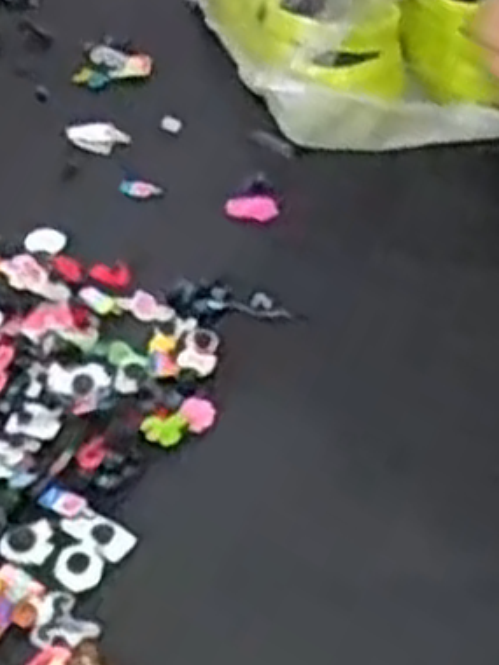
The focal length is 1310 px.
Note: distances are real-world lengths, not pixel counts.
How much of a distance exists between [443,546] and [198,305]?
21.6 centimetres

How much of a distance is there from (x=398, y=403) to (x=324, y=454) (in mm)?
67

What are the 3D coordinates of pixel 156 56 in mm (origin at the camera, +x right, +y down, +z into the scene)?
(-80, -235, 1111)

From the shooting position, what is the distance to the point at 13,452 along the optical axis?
750 mm

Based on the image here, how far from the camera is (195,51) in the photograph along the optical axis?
1.128m

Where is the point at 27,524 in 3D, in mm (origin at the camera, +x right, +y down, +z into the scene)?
(-115, 99, 717)

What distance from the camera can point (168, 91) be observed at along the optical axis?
107.2cm

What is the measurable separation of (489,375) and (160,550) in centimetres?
26.5

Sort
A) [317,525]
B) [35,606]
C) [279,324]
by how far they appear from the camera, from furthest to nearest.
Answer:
1. [279,324]
2. [317,525]
3. [35,606]

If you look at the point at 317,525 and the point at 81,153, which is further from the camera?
the point at 81,153

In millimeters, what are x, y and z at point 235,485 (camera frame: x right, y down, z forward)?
(-7, 85, 759)

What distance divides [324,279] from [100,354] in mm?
185

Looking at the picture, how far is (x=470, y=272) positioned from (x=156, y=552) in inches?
13.63

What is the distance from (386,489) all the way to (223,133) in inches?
13.92

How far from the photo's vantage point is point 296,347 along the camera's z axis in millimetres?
833

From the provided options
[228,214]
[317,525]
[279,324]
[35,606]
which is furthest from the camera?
[228,214]

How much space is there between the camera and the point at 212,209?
94.4 centimetres

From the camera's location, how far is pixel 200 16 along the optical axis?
45.07 inches

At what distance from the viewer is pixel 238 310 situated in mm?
844

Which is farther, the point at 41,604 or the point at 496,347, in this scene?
the point at 496,347

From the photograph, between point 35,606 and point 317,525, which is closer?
point 35,606

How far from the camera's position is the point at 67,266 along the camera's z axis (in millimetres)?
873

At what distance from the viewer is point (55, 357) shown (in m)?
0.800
